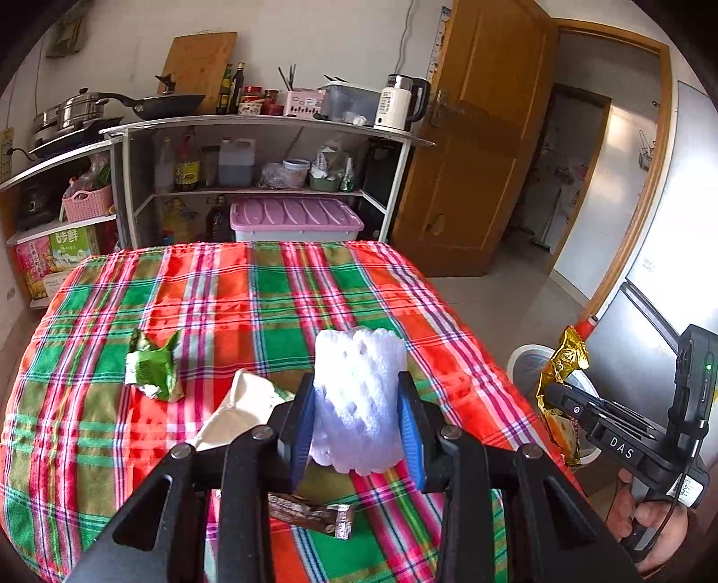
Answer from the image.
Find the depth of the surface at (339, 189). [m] 1.196 meters
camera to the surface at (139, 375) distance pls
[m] 0.171 meters
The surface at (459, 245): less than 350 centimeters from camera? yes
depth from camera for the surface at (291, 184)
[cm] 108.7 centimeters
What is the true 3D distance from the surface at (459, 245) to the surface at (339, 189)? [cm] 73.1 centimeters
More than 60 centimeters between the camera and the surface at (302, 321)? no
